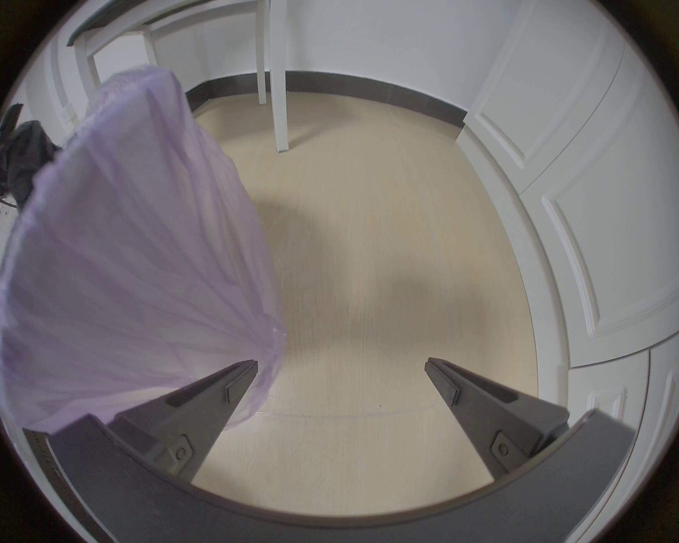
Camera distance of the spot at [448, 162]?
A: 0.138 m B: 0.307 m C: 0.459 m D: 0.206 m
C
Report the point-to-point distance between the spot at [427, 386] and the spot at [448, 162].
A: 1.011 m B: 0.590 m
B
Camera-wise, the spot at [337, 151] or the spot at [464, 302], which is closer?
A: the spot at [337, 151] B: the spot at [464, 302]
B
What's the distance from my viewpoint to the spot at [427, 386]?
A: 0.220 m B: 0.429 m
A
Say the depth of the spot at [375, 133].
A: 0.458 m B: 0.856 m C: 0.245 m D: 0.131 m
A
